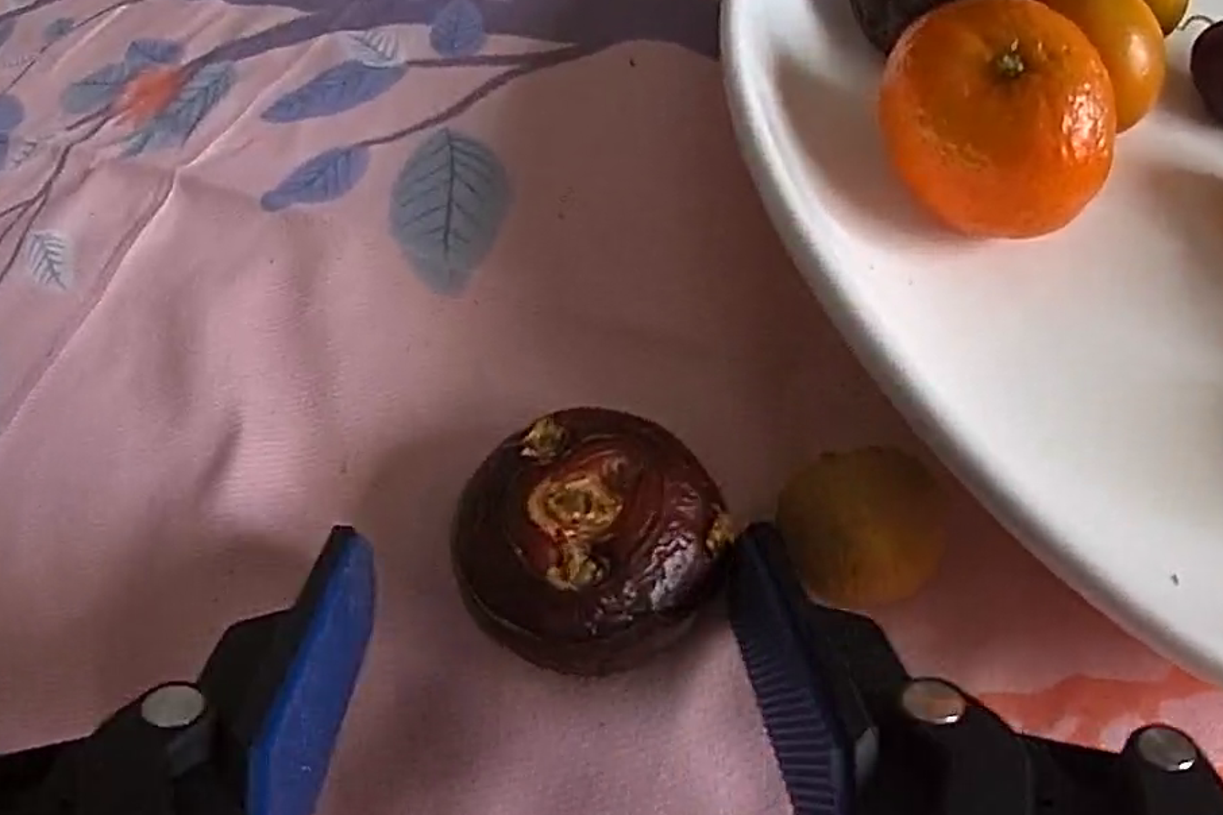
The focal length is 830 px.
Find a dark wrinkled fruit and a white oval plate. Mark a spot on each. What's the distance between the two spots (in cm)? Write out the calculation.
Dark wrinkled fruit: at (594, 535), depth ≈ 11.0 cm
White oval plate: at (1149, 387), depth ≈ 12.2 cm
Difference across the image ≈ 10.4 cm
Depth difference = 12.2 - 11.0 = 1.2 cm
Straight-line distance = √(difference across the image² + depth difference²) = √(10.4² + 1.2²) = 10.5 cm
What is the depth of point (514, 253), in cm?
16.2
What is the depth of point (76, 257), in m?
0.178
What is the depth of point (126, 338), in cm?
16.2
